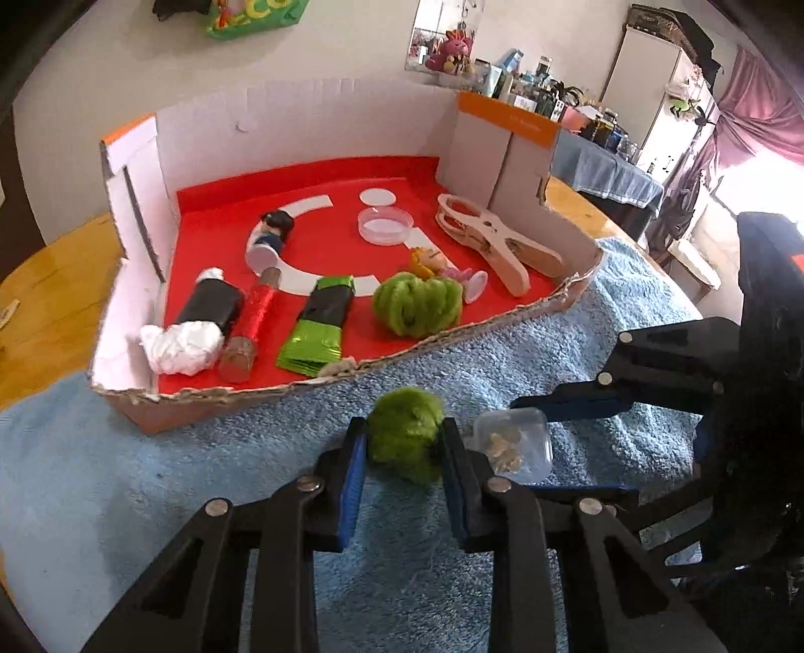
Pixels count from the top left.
I'd like to know which is nearer the camera: the green fuzzy pom-pom at pixel x=402, y=442 or the wooden clamp at pixel x=498, y=241.
Answer: The green fuzzy pom-pom.
How wide must the gripper open to fit around the green fuzzy pom-pom at pixel x=402, y=442?
Answer: 2.6 cm.
What's the camera's distance to the red-floored cardboard box at pixel x=352, y=372?
Answer: 10.0 cm.
Need depth of the blue towel at pixel x=176, y=477 from the camera.
Answer: 9.8 cm.
